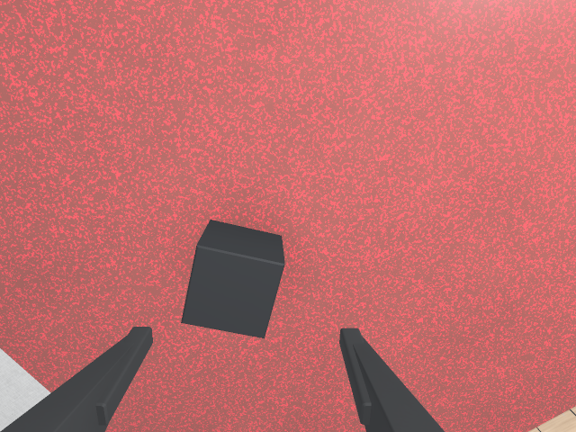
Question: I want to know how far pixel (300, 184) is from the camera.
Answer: 0.260 meters

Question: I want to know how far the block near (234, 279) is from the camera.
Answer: 0.218 meters

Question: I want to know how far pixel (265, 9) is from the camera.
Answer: 0.226 meters

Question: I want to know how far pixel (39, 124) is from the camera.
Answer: 0.238 meters

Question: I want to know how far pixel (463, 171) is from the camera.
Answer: 0.263 meters

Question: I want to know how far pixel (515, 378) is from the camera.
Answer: 0.320 meters

